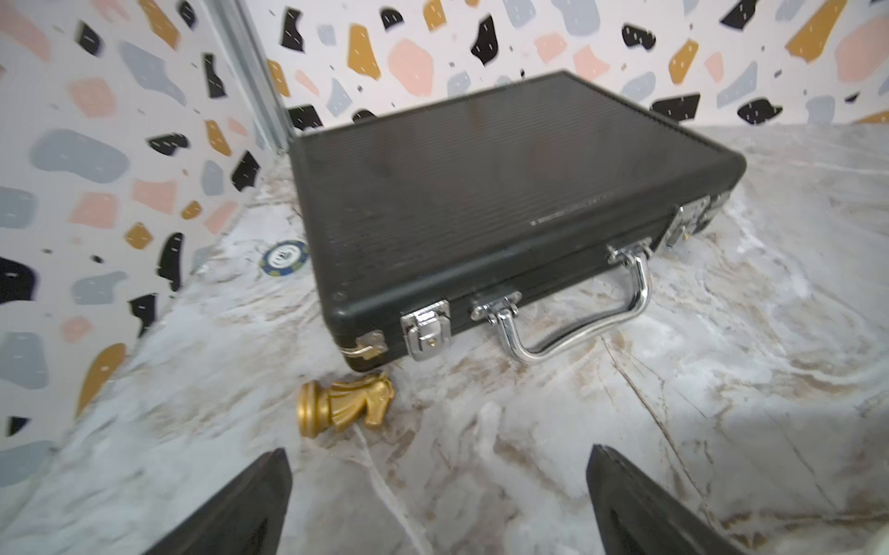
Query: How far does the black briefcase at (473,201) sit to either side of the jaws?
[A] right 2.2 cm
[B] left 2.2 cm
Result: A
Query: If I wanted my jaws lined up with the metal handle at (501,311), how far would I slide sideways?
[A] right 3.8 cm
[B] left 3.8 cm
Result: A
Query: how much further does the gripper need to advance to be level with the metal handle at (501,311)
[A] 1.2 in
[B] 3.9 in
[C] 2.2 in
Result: B
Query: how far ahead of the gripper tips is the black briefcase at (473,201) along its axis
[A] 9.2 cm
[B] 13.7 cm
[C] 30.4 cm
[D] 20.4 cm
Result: B
